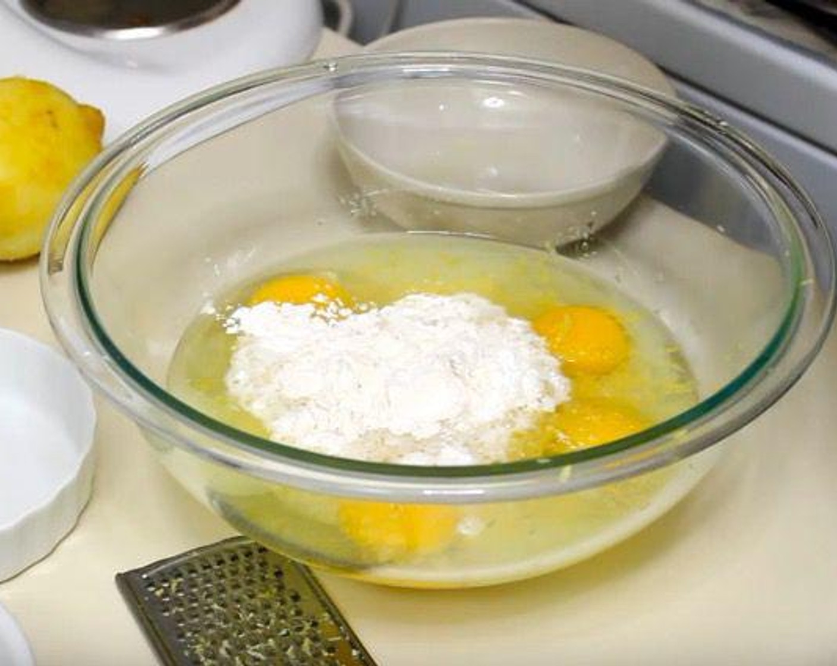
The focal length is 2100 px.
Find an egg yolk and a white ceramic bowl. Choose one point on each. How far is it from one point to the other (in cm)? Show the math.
Egg yolk: at (578, 428), depth: about 62.5 cm
White ceramic bowl: at (500, 137), depth: about 73.8 cm
Gap in the image plane: about 9.9 cm
Depth gap = 73.8 - 62.5 = 11.3 cm
Distance = sqrt(gap in the image plane^2 + depth gap^2) = sqrt(9.9^2 + 11.3^2) = 15.0 cm
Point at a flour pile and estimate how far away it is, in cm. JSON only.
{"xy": [394, 379], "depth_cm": 62.8}
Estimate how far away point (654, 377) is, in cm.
65.6
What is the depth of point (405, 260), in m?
0.706
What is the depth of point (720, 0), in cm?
76.8
